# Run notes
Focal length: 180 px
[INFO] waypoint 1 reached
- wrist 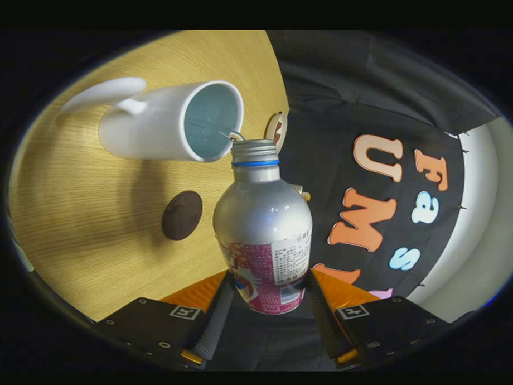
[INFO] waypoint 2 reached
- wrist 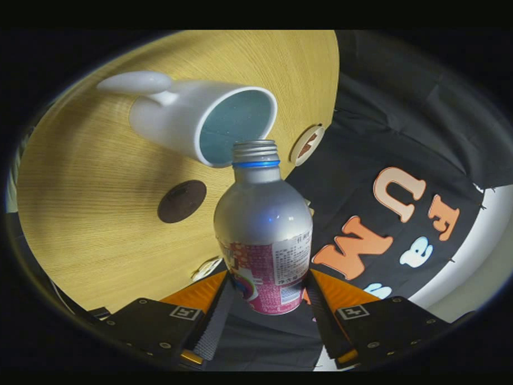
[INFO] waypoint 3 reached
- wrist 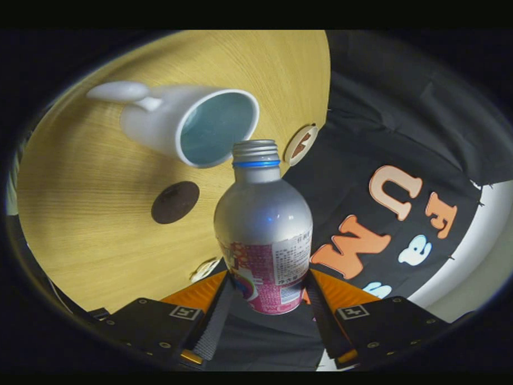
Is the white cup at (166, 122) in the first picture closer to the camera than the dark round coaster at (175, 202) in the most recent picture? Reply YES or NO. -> YES
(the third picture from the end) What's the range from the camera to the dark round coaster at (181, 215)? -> 26.9 centimetres
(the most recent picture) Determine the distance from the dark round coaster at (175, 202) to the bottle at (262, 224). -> 24.4 centimetres
